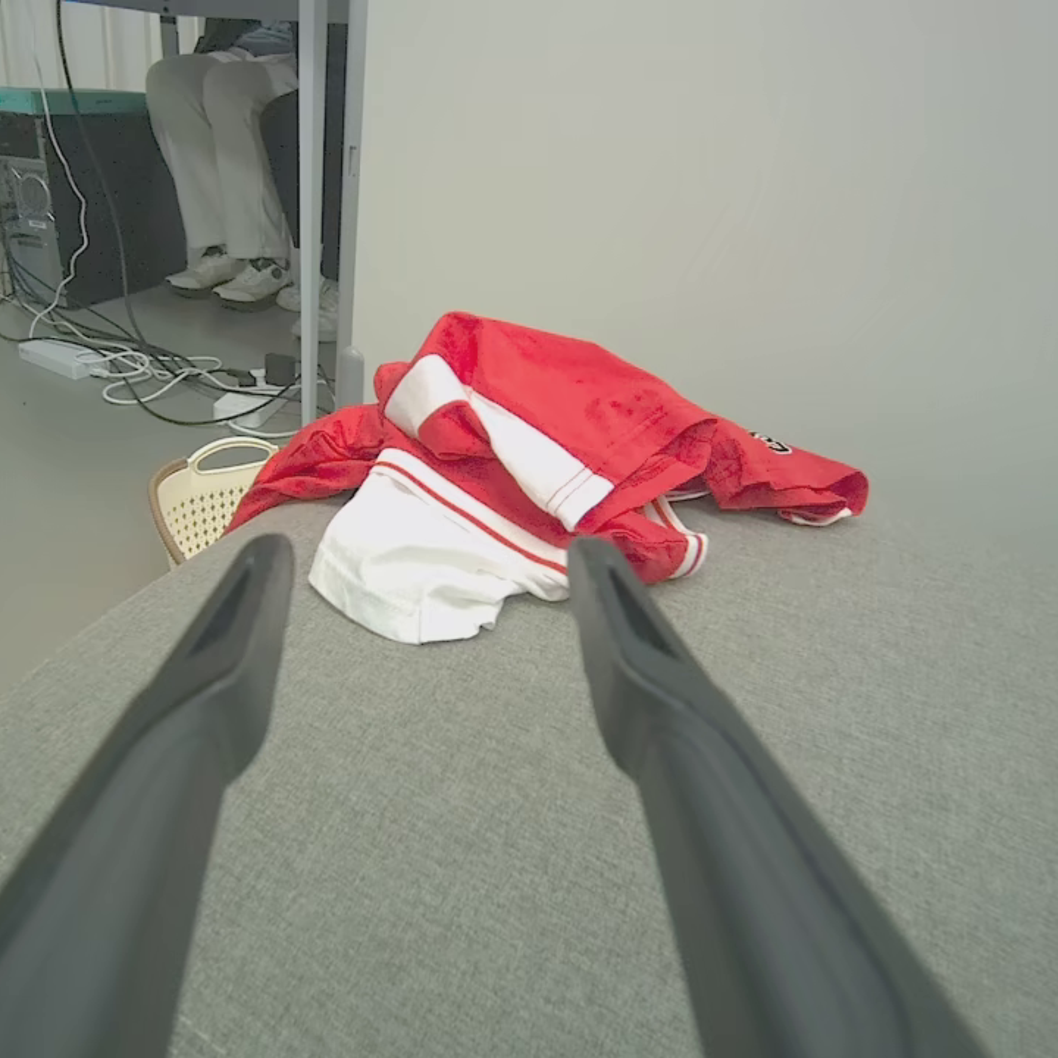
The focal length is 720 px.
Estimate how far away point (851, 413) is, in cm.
74.6
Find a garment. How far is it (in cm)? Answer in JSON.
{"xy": [209, 90], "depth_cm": 167.9}
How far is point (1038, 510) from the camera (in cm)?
69.5
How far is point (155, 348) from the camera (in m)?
1.597
